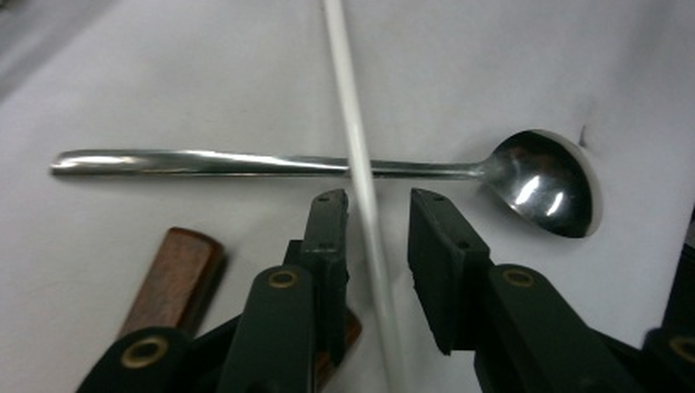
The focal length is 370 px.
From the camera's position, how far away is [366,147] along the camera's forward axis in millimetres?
121

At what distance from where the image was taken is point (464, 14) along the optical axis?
14.9 centimetres

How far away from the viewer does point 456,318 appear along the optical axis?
0.240ft

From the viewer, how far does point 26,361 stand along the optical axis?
9.9 cm

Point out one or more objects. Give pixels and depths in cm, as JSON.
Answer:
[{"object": "brown wooden handle", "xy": [174, 274], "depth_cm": 9.9}, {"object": "thin white stick", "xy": [354, 150], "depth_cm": 11.9}, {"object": "metal spoon", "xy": [328, 165], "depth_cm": 11.6}]

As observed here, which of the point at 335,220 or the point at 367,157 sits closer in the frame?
the point at 335,220

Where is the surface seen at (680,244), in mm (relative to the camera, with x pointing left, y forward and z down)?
(-117, 128, 17)

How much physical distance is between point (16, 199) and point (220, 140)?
0.06m

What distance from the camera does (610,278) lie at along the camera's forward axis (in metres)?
0.12

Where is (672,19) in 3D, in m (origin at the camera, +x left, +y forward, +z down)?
(-0.142, 0.159, -0.077)

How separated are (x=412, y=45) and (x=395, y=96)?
0.080 feet

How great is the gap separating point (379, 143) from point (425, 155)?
1.7cm

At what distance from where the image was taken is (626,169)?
0.443ft

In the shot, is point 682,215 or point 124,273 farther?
point 682,215

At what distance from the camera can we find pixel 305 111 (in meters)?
0.13

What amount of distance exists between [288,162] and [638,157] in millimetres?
130

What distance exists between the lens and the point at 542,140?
4.81 inches

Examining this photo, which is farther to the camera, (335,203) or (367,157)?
(367,157)
